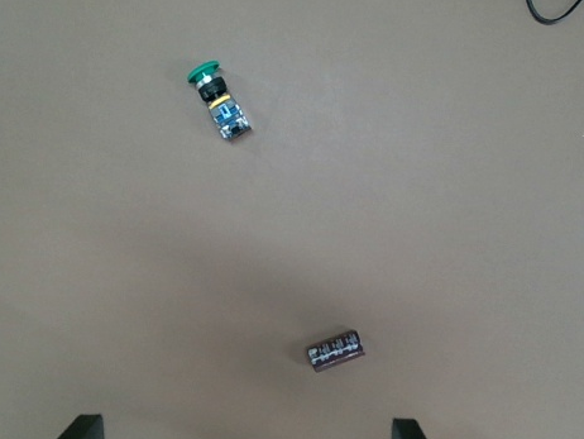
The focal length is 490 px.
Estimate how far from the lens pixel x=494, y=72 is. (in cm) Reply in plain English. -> The camera sees pixel x=494, y=72 at a depth of 54.6cm.
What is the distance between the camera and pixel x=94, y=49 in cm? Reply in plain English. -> The depth of pixel x=94, y=49 is 54.1cm.
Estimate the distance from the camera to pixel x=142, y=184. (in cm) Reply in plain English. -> The estimated depth of pixel x=142, y=184 from the camera is 55.4cm.
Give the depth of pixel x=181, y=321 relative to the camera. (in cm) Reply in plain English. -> The range from the camera to pixel x=181, y=321 is 56.8cm.
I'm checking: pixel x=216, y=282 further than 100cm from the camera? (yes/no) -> No.
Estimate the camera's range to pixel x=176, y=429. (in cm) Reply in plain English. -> Pixel x=176, y=429 lies at roughly 57.9cm from the camera.
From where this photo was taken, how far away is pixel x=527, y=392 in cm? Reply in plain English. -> The image puts pixel x=527, y=392 at a depth of 57.8cm.
